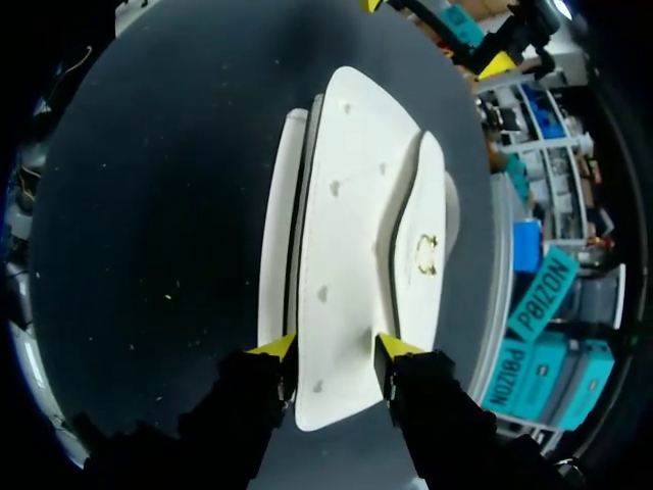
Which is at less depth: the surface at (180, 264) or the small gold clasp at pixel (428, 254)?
the surface at (180, 264)

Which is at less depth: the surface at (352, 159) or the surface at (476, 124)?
the surface at (352, 159)

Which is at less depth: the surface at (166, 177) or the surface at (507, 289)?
the surface at (166, 177)

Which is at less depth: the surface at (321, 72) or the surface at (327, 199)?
the surface at (327, 199)

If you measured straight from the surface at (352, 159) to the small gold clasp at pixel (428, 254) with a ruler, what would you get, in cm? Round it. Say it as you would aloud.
eight centimetres

